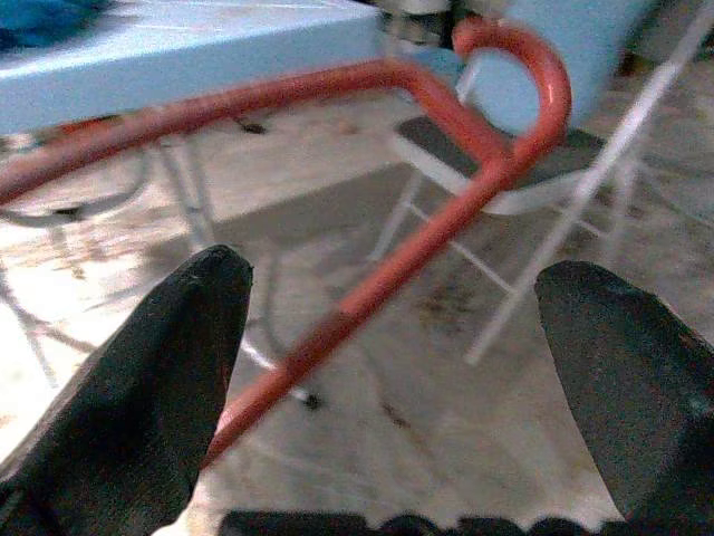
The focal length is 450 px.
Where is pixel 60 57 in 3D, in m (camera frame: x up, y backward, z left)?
(0.162, -0.356, 0.235)

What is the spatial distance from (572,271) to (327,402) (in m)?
0.903

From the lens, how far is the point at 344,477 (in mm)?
831

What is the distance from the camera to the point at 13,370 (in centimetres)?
103.4

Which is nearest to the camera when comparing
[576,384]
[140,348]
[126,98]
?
[140,348]

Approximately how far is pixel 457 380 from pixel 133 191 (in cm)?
74.4

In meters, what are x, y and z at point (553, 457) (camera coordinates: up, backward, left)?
(-0.360, -0.835, -0.361)

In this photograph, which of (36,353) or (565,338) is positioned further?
(36,353)

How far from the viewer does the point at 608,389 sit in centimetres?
7.5

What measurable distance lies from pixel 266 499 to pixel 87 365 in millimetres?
868

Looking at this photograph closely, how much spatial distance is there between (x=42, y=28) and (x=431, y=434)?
83.3cm

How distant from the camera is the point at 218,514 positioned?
2.625 ft

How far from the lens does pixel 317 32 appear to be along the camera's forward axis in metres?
0.411

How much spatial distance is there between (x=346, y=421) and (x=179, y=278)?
0.890m

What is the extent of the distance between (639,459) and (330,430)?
88.6 cm

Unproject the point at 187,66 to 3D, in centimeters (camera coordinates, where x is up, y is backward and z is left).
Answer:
(16.4, -37.6, 14.2)

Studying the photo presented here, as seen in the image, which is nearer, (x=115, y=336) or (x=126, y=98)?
(x=115, y=336)

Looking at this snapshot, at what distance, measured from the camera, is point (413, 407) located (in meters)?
0.921

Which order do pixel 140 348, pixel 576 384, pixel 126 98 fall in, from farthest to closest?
pixel 126 98
pixel 576 384
pixel 140 348

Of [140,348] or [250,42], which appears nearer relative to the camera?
[140,348]

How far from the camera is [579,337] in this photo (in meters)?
0.085

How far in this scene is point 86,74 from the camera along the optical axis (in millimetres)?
345

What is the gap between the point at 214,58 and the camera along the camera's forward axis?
0.383 metres
